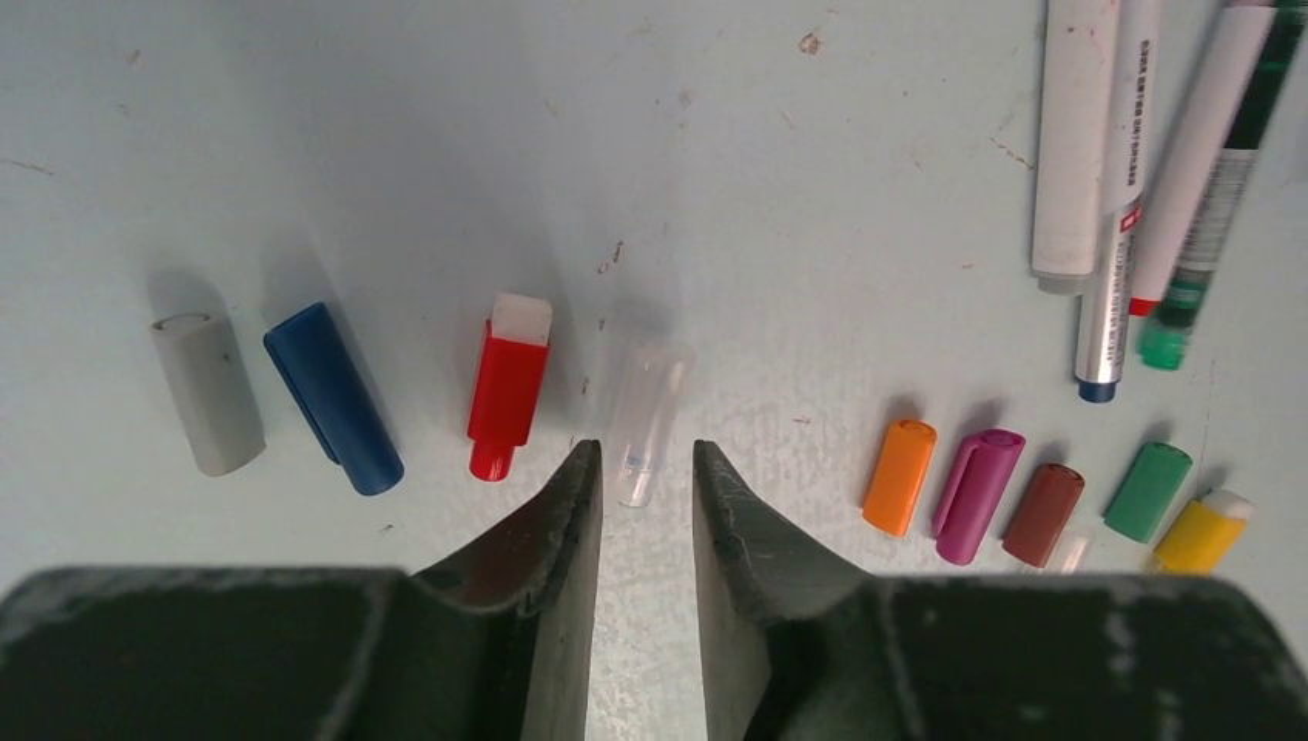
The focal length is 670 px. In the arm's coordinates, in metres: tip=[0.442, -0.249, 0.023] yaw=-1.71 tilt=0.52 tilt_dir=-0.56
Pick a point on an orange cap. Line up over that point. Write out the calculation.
Orange cap: at (910, 436)
Going straight down, the gripper lands at: (637, 428)
Offset right in the picture ≈ 0.071 m
Offset up in the picture ≈ -0.007 m
Picture right, in the arm's axes = (cos(yaw), sin(yaw)) = (cos(-1.71), sin(-1.71)) = (-0.139, -0.990)
Picture up, in the arm's axes = (-sin(yaw), cos(yaw)) = (0.990, -0.139)
Move = offset right × picture right + offset up × picture up = 0.071 × (-0.139, -0.990) + (-0.007) × (0.990, -0.139) = (-0.017, -0.069) m
Goal = tip + move = (0.442, -0.249) + (-0.017, -0.069) = (0.425, -0.318) m
Distance to move = √((-0.017)² + (-0.069)²) = 0.071 m
Lined up already (within 0.02 m)? 0.071 ≥ 0.02, so no
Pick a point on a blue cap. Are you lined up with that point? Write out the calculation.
Blue cap: at (301, 343)
Going straight down, the gripper lands at: (637, 428)
Offset right in the picture ≈ -0.067 m
Offset up in the picture ≈ 0.031 m
Picture right, in the arm's axes = (cos(yaw), sin(yaw)) = (cos(-1.71), sin(-1.71)) = (-0.139, -0.990)
Picture up, in the arm's axes = (-sin(yaw), cos(yaw)) = (0.990, -0.139)
Move = offset right × picture right + offset up × picture up = -0.067 × (-0.139, -0.990) + 0.031 × (0.990, -0.139) = (0.040, 0.062) m
Goal = tip + move = (0.442, -0.249) + (0.040, 0.062) = (0.482, -0.187) m
Distance to move = √(0.040² + 0.062²) = 0.074 m
Lined up (within 0.02 m)? 0.074 ≥ 0.02, so no
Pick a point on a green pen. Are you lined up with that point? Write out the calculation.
Green pen: at (1165, 338)
Going straight down, the gripper lands at: (637, 428)
Offset right in the picture ≈ 0.145 m
Offset up in the picture ≈ 0.013 m
Picture right, in the arm's axes = (cos(yaw), sin(yaw)) = (cos(-1.71), sin(-1.71)) = (-0.139, -0.990)
Picture up, in the arm's axes = (-sin(yaw), cos(yaw)) = (0.990, -0.139)
Move = offset right × picture right + offset up × picture up = 0.145 × (-0.139, -0.990) + 0.013 × (0.990, -0.139) = (-0.007, -0.145) m
Goal = tip + move = (0.442, -0.249) + (-0.007, -0.145) = (0.435, -0.394) m
Distance to move = √((-0.007)² + (-0.145)²) = 0.145 m
Lined up (within 0.02 m)? 0.145 ≥ 0.02, so no
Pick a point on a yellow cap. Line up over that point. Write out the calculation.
Yellow cap: at (1210, 524)
Going straight down, the gripper lands at: (637, 428)
Offset right in the picture ≈ 0.189 m
Offset up in the picture ≈ -0.055 m
Picture right, in the arm's axes = (cos(yaw), sin(yaw)) = (cos(-1.71), sin(-1.71)) = (-0.139, -0.990)
Picture up, in the arm's axes = (-sin(yaw), cos(yaw)) = (0.990, -0.139)
Move = offset right × picture right + offset up × picture up = 0.189 × (-0.139, -0.990) + (-0.055) × (0.990, -0.139) = (-0.081, -0.179) m
Goal = tip + move = (0.442, -0.249) + (-0.081, -0.179) = (0.361, -0.428) m
Distance to move = √((-0.081)² + (-0.179)²) = 0.196 m
Lined up already (within 0.02 m)? 0.196 ≥ 0.02, so no
